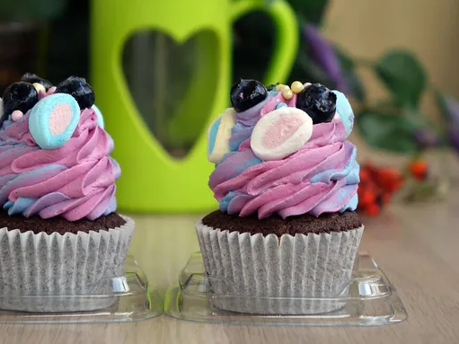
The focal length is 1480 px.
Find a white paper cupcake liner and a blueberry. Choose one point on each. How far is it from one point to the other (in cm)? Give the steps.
White paper cupcake liner: pixel (48, 267), depth ≈ 56.5 cm
Blueberry: pixel (317, 102), depth ≈ 56.5 cm
Difference in the image plane ≈ 12.0 cm
Depth difference = 56.5 - 56.5 = 0.0 cm
Straight-line distance = sqrt(difference in the image plane^2 + depth difference^2) = sqrt(12.0^2 + 0.0^2) = 12.0 cm
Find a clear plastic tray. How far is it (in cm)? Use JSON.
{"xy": [348, 301], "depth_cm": 55.7}
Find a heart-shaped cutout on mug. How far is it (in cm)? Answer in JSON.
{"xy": [172, 84], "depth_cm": 79.6}
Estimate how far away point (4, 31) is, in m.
0.75
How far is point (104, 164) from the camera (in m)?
0.58
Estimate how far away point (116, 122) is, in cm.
79.8
